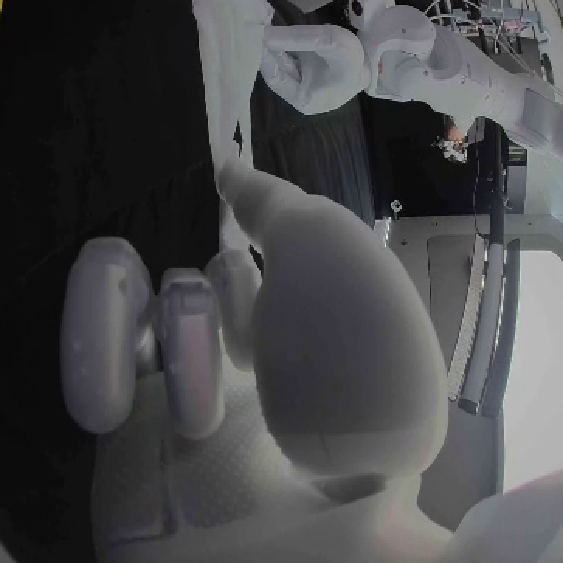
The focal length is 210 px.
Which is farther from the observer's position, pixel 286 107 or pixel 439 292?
pixel 439 292

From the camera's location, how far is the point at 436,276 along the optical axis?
1.75m

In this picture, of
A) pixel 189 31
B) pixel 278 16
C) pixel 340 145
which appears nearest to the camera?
pixel 189 31

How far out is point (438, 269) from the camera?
179.8cm

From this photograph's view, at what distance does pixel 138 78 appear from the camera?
356 millimetres

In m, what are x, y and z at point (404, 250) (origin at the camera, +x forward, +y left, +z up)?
(2.163, -1.408, 0.252)

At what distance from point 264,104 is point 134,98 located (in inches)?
22.56

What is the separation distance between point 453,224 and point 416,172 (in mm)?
707

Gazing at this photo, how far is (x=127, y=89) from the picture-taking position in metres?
0.34

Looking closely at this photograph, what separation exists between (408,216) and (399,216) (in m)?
0.13

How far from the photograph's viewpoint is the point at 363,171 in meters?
2.10

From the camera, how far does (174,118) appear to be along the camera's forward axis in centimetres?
46.7

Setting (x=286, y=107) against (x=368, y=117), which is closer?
(x=286, y=107)

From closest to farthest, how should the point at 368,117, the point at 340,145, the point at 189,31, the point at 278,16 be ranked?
the point at 189,31 → the point at 278,16 → the point at 340,145 → the point at 368,117

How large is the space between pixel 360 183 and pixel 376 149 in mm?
663

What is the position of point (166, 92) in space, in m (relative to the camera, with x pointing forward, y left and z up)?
(0.427, 0.321, 0.416)

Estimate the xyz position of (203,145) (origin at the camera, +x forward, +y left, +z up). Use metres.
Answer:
(0.561, 0.241, 0.336)

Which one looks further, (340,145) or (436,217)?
(436,217)

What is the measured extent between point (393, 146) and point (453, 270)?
136.8cm

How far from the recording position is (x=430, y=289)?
1698 millimetres

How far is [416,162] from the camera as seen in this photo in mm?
2106

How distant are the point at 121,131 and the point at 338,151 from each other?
4.939ft

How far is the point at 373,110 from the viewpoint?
2.03m
